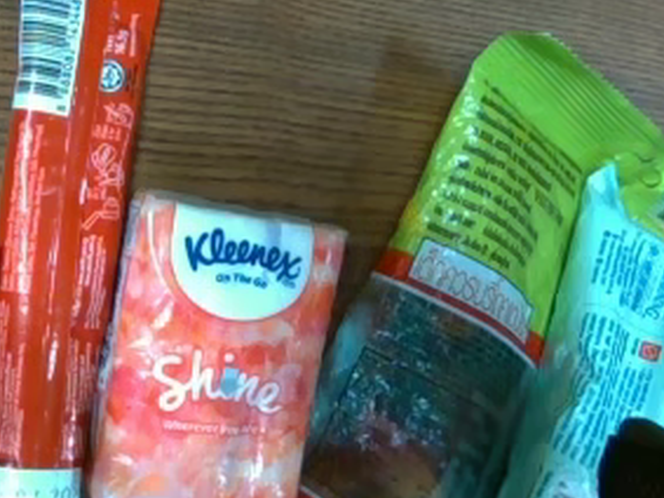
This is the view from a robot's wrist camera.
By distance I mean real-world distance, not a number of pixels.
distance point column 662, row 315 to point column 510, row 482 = 6 centimeters.
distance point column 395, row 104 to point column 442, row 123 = 2 centimeters.
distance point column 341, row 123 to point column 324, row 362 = 7 centimeters.
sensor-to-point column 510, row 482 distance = 23 centimeters.
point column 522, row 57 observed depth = 22 centimeters.
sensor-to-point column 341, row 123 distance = 22 centimeters.
